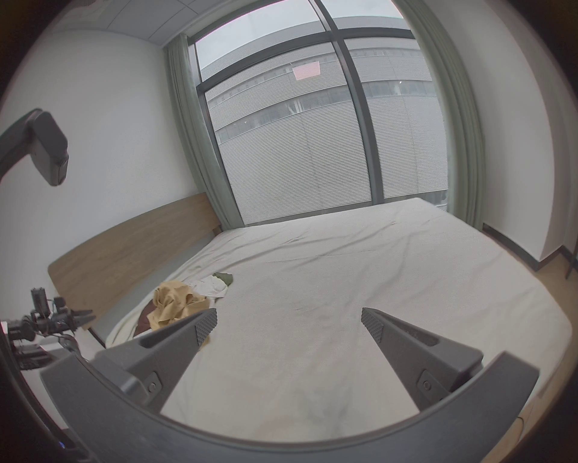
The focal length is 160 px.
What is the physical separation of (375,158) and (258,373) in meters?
1.462

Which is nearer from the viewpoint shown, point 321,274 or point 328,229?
point 321,274

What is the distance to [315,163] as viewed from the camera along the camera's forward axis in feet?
4.360

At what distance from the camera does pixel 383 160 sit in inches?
43.38

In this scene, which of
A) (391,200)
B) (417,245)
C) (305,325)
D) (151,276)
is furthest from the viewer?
(391,200)

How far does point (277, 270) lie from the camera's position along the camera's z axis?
0.731 metres

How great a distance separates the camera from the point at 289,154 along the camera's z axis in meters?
1.344

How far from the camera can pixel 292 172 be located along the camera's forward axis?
1398mm

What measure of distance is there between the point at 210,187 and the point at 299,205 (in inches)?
35.82

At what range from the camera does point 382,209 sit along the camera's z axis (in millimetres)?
1072

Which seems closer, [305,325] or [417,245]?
[305,325]

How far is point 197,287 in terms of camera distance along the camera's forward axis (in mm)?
653

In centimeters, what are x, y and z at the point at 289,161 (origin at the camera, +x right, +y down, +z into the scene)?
(1.1, -64.7, 136.8)

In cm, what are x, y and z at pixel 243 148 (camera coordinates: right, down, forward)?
(-43.6, -82.0, 140.2)

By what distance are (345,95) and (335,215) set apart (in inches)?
41.94

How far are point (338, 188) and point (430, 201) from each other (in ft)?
2.875

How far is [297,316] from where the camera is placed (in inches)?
18.06

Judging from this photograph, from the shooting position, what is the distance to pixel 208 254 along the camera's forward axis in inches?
44.15

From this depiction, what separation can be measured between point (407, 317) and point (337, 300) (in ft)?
0.707

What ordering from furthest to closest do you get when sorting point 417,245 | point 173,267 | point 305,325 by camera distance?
point 173,267
point 417,245
point 305,325

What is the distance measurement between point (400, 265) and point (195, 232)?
4.945 feet

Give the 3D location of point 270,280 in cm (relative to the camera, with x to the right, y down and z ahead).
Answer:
(-8.0, 21.2, 67.4)
